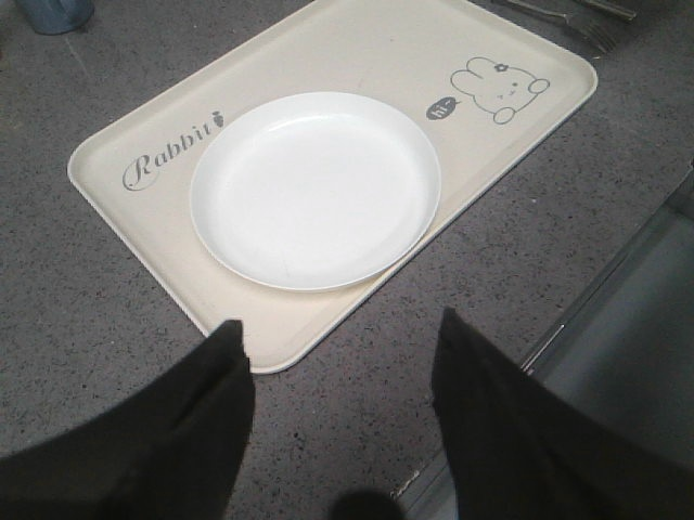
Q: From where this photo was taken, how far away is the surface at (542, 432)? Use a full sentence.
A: From the lens, the surface at (542, 432) is about 76 millimeters away.
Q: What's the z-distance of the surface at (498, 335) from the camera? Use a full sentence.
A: The surface at (498, 335) has a depth from the camera of 335 millimeters.
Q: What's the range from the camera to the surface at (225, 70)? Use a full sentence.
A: The depth of the surface at (225, 70) is 489 millimeters.
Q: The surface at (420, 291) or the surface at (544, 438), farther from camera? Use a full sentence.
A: Of the surface at (420, 291) and the surface at (544, 438), the camera is farther from the surface at (420, 291).
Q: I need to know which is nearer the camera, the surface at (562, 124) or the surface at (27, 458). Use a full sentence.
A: Between the surface at (562, 124) and the surface at (27, 458), the one closer to the camera is the surface at (27, 458).
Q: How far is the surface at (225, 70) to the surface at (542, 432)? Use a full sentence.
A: distance from the surface at (225, 70) to the surface at (542, 432) is roughly 472 millimeters
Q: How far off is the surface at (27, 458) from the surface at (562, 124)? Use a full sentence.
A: The straight-line distance between the surface at (562, 124) and the surface at (27, 458) is 434 millimeters.
